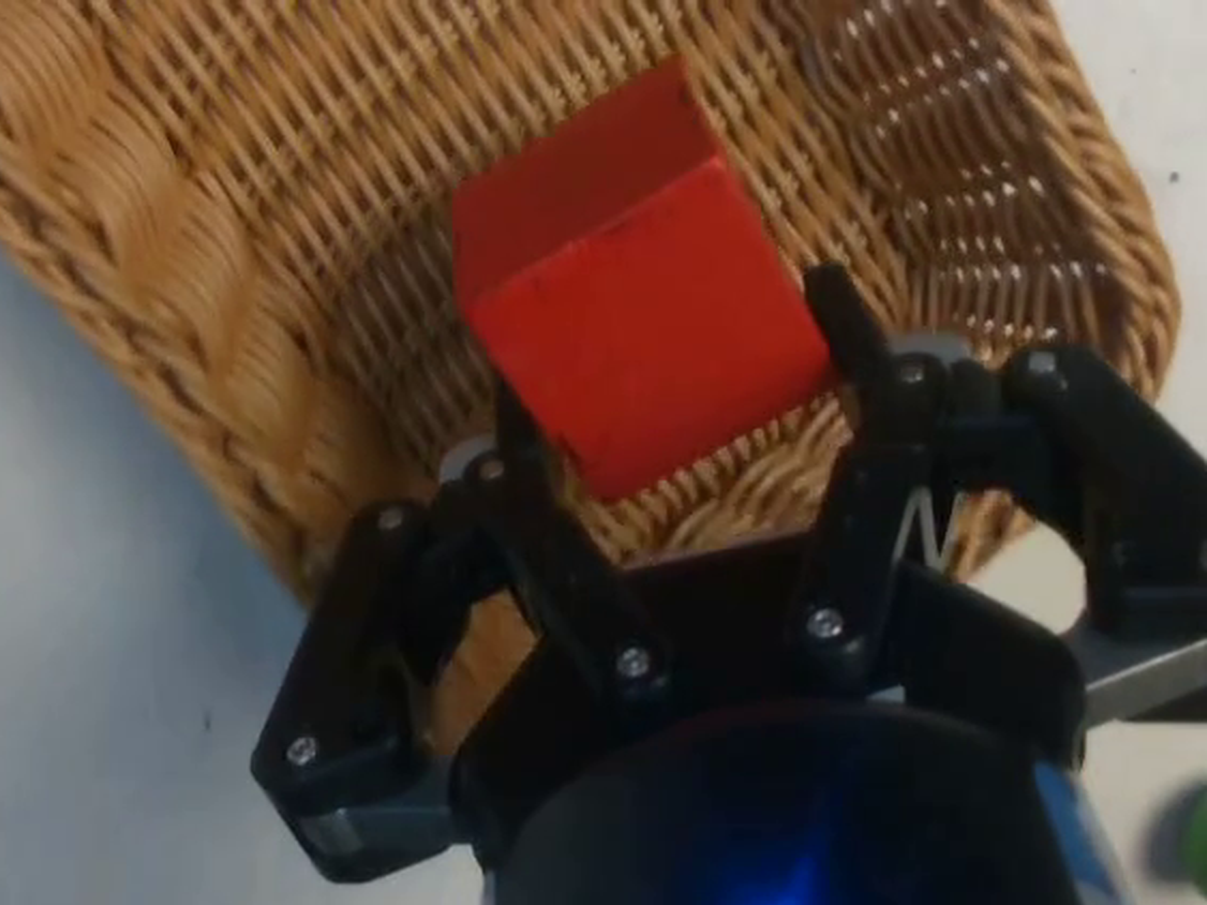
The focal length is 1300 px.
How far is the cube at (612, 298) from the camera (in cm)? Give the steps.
True size ≈ 4.3 cm
Opposite edges: (493, 363), (759, 219)
Size in the image = √((759 - 493)² + (363 - 219)²) = 302 px
Distance from the camera = focal length × true size / size in the image = 1300 × 4.3 / 302 = 18.5 cm
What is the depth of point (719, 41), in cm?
29.8
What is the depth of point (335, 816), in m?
0.15
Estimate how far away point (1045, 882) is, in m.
0.11
